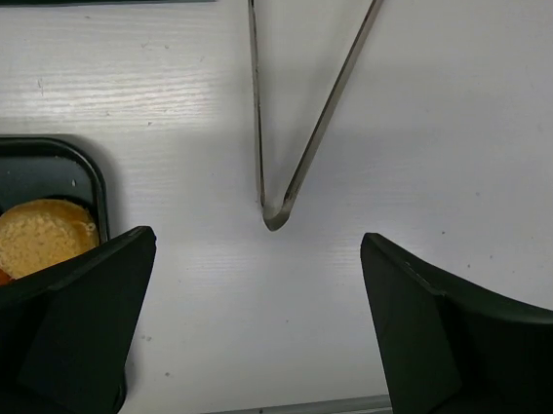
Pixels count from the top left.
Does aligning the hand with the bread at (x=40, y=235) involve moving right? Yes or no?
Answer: No
